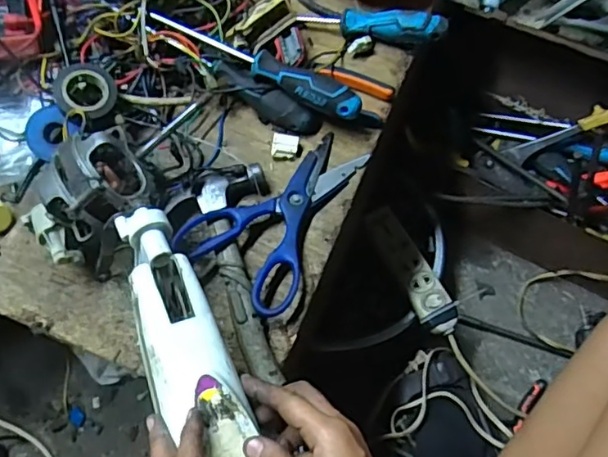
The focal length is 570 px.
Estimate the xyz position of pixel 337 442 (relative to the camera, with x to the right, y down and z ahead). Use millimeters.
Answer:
(21, 137, 363)

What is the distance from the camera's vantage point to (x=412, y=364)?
74.1cm

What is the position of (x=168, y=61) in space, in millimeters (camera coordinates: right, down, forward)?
(-140, -173, 581)

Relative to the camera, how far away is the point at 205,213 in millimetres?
515

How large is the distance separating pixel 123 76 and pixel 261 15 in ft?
0.521

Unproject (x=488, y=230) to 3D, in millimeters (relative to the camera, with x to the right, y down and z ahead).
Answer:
(274, 3, 851)

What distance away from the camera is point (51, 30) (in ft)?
1.897

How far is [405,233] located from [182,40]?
1.213 feet

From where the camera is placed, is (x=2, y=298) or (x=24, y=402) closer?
(x=2, y=298)

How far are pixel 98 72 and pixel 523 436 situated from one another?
53.4cm

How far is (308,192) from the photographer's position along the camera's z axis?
530mm

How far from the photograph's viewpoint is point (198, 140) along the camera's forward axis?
566 mm

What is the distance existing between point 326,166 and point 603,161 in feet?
1.510

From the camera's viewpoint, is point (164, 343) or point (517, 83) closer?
point (164, 343)

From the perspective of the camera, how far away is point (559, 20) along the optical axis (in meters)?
0.761

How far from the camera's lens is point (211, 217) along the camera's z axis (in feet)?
1.689

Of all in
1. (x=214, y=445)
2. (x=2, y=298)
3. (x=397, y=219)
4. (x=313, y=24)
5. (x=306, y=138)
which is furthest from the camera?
(x=397, y=219)

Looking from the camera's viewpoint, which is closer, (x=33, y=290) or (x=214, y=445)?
(x=214, y=445)

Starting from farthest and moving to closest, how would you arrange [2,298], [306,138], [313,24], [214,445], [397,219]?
1. [397,219]
2. [313,24]
3. [306,138]
4. [2,298]
5. [214,445]

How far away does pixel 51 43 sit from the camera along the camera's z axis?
581mm

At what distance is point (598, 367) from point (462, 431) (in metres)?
0.258

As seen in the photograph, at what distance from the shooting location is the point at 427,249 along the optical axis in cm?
76.4

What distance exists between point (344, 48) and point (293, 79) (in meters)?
0.106
